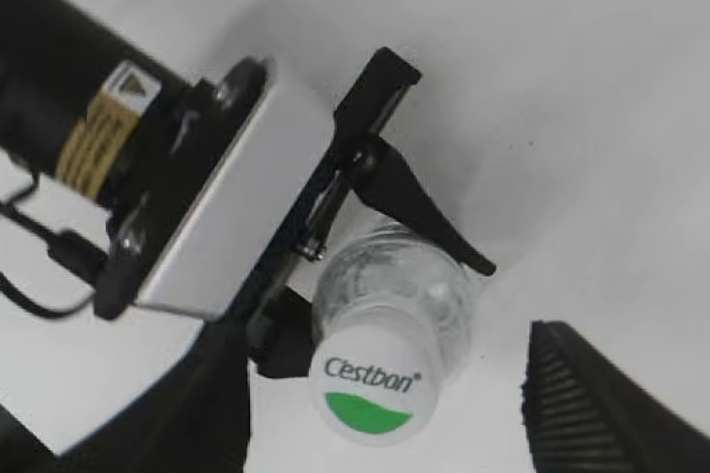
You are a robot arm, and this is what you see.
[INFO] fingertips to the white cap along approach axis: 28 millimetres
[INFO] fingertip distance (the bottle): 51 millimetres
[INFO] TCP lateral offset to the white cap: Left: 3 millimetres
